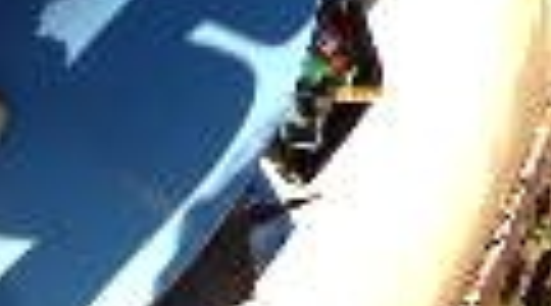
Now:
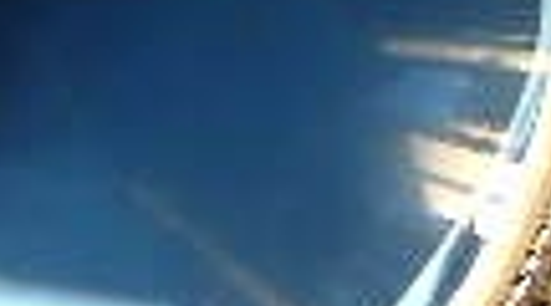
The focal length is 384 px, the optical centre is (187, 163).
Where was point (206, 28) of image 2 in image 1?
[43, 169]
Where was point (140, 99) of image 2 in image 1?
[31, 186]
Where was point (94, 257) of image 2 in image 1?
[26, 219]
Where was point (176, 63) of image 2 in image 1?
[37, 178]
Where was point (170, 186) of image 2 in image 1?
[41, 203]
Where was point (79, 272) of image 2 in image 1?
[23, 222]
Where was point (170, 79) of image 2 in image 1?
[37, 181]
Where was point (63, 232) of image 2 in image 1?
[19, 214]
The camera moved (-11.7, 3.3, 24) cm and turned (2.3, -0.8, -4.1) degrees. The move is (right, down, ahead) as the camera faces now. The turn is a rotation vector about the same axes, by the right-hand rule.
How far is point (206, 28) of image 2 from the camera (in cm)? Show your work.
Same point in image 1: (43, 169)
Lens distortion: small
Without the rotation = (43, 169) rotated by (-2.3, 0.8, 4.1) degrees = (48, 174)
Shift in x = 48 - 206 = -158 px
Pixels from centre = 48 - 187 = -139 px
Depth = (focal length * move right - pixels from centre * move ahead) / shift = (384 * (-11.7) - (-139) * 24) / (-158) = (-4492.8 - (-3336)) / (-158) = -1156.8 / (-158) = 7.3 cm
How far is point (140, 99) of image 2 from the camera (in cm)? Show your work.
Same point in image 1: (31, 186)
Lens distortion: too large to triangulate
Depth by eye: about 6.3 cm
